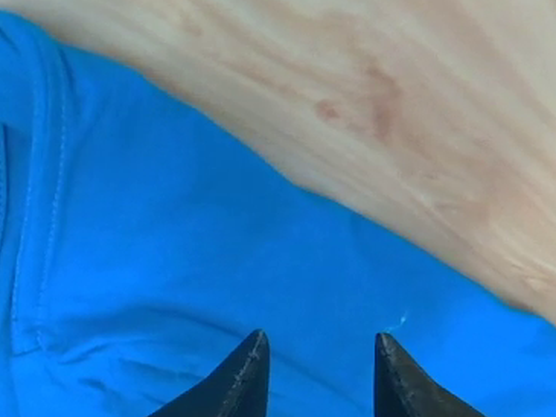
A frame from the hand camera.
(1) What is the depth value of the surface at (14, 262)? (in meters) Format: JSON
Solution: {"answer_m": 0.184}
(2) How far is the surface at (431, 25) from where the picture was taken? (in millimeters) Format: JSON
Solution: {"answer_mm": 206}
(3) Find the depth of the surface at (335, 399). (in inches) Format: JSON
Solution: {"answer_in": 8.7}
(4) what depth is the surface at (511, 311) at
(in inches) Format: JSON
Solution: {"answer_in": 9.1}
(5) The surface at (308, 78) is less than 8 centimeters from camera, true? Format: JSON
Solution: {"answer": false}
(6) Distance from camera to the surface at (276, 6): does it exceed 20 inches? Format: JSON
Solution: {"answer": false}
